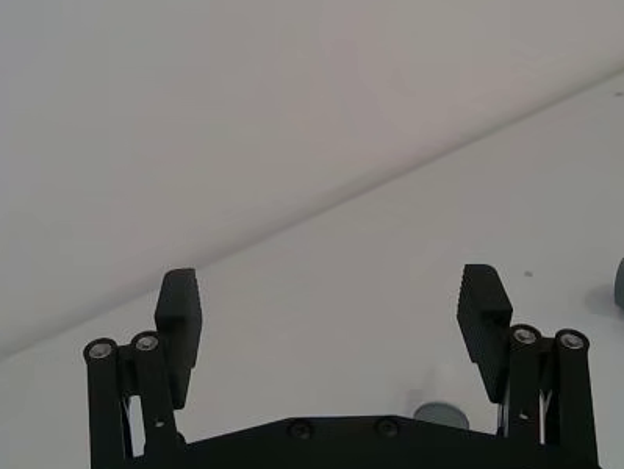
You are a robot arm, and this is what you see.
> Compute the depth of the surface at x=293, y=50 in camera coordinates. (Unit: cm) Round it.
Maybe 41cm.
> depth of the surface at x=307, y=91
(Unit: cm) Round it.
The depth is 43cm.
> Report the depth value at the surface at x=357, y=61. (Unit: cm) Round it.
44cm from the camera.
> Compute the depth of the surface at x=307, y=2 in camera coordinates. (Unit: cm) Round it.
The surface at x=307, y=2 sits about 40cm away.
